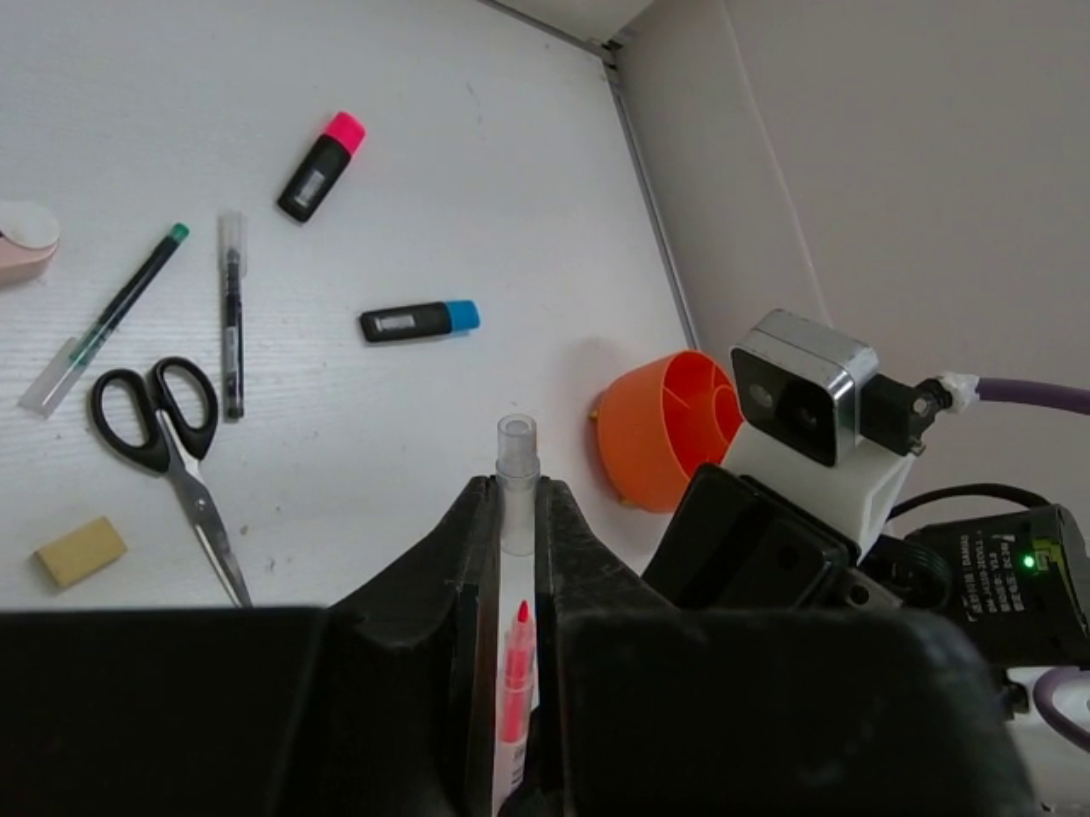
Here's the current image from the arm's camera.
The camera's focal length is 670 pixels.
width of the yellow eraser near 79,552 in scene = 0.023 m.
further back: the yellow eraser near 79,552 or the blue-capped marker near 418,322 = The blue-capped marker.
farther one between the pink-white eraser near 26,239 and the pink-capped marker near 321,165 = The pink-capped marker.
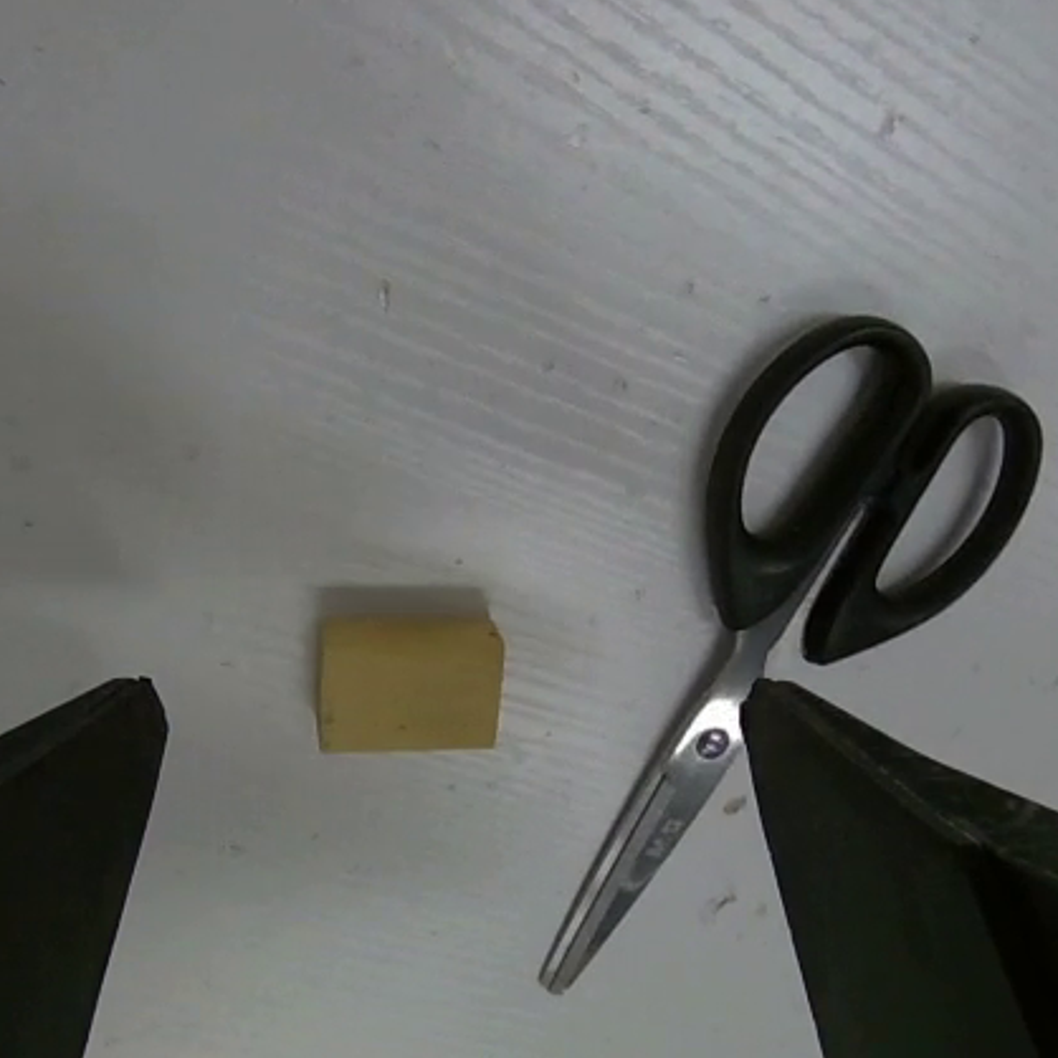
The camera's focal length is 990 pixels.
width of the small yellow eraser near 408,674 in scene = 0.032 m.
